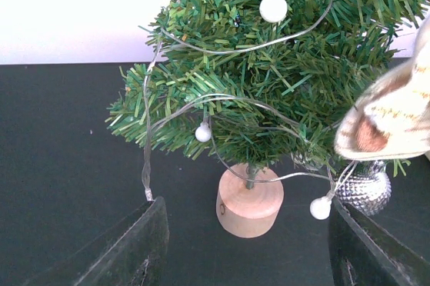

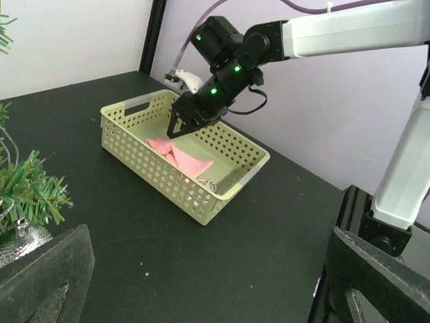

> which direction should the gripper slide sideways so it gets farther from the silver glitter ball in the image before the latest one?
Left.
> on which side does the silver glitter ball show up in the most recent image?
Left.
